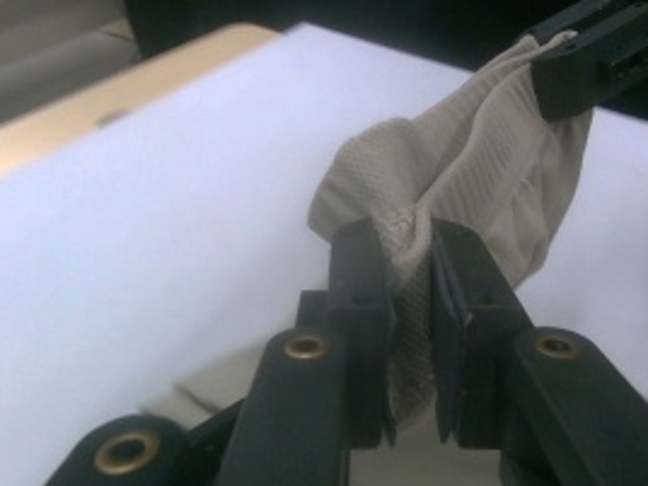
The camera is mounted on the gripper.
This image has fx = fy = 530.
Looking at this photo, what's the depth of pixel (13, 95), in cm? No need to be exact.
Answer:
I'd estimate 187 cm.
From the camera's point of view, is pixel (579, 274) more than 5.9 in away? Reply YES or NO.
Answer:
YES
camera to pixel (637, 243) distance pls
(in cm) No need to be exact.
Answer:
Pixel (637, 243) sits about 34 cm away.
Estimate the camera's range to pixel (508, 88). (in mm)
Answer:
Close to 157 mm.
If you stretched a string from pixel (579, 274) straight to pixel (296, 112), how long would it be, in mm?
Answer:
Straight line: 272 mm.
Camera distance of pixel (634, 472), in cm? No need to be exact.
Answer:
I'd say 5 cm.
